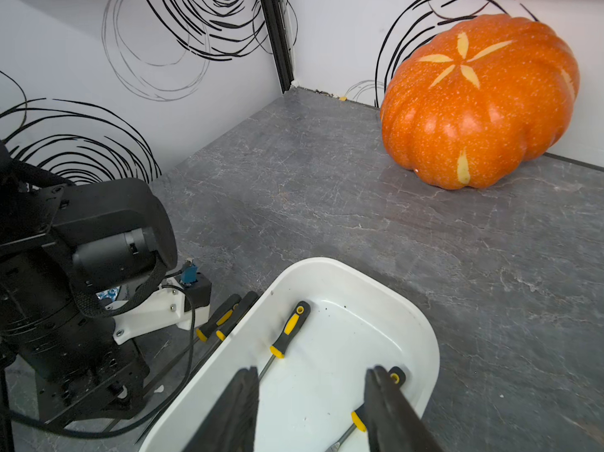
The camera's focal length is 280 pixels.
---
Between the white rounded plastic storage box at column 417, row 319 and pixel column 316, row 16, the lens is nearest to the white rounded plastic storage box at column 417, row 319.
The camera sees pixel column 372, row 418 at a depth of 9 centimetres.
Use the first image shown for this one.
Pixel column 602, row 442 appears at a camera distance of 21 centimetres.
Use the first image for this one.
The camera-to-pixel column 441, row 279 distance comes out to 32 centimetres.
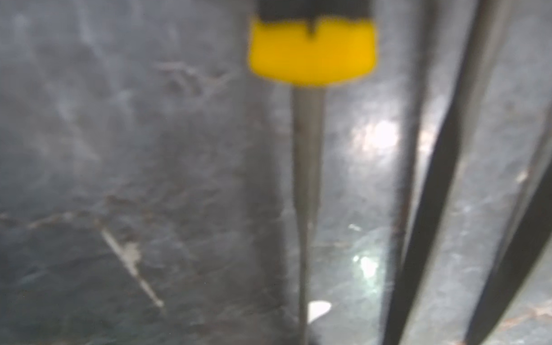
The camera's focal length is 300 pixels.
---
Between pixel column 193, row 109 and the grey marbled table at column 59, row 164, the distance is 2 centimetres.
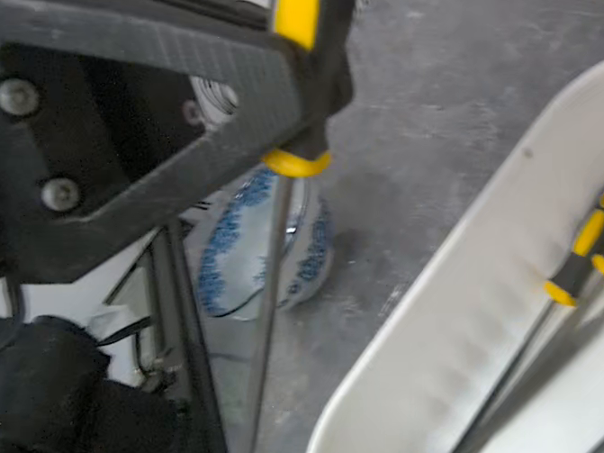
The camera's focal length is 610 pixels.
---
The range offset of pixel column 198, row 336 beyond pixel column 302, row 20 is 44 centimetres.
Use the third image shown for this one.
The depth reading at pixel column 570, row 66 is 35 centimetres.
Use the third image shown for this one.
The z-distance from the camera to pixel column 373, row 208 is 45 centimetres.
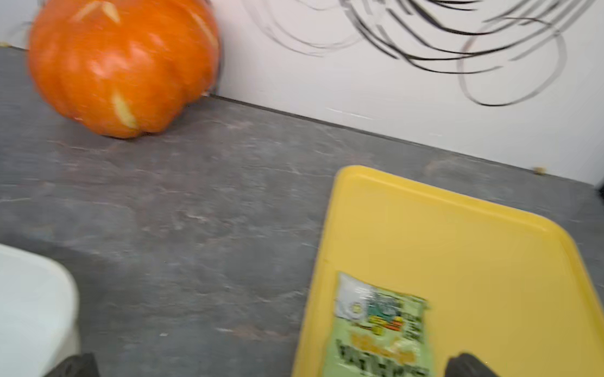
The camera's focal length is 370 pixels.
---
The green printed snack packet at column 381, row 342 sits 32 centimetres from the camera.
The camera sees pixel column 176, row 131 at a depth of 48 centimetres.
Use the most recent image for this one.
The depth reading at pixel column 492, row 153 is 58 centimetres.
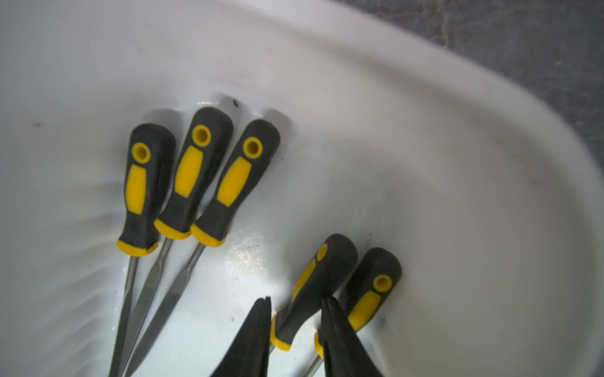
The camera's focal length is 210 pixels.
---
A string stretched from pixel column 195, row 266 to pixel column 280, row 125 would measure 8 centimetres.
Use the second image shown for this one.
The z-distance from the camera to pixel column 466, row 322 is 9 centimetres.
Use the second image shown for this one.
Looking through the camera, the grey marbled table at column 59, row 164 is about 5 centimetres away.
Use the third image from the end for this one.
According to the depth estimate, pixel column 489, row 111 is 39 centimetres from the camera.
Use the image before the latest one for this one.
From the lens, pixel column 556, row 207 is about 51 centimetres away.
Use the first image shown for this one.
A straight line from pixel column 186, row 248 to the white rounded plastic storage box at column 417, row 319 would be 34 centimetres long.
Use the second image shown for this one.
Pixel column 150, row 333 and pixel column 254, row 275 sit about 3 centimetres from each other.
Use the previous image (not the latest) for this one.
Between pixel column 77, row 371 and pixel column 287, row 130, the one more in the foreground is pixel column 77, row 371.
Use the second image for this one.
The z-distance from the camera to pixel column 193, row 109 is 5 centimetres.
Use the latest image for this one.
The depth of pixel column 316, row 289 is 10 centimetres.
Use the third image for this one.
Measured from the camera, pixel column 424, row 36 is 51 centimetres away.
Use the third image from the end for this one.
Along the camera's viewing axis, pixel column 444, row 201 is 38 centimetres out.
